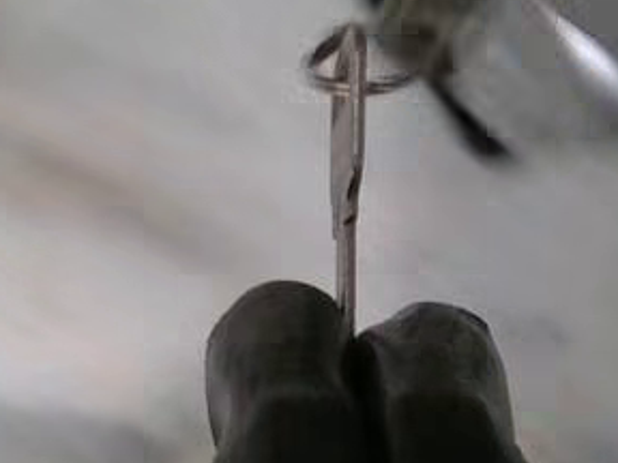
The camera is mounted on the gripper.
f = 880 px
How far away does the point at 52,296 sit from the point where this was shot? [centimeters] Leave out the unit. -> 64.6
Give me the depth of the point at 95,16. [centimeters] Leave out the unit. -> 58.7
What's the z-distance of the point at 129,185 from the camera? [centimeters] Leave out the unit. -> 61.6
